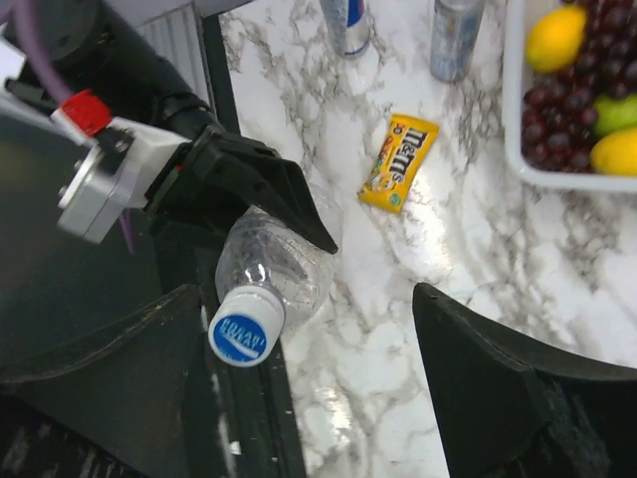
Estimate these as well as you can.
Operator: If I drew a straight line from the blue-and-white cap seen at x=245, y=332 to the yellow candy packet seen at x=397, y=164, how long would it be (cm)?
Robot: around 37.5 cm
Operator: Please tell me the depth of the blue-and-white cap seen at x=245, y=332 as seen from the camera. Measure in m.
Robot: around 0.168 m
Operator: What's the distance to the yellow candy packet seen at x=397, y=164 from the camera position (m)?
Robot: around 0.493 m
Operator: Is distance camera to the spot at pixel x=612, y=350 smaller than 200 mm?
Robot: no
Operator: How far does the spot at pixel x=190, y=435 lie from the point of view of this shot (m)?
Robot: around 0.517 m
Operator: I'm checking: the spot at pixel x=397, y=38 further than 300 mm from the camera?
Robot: yes
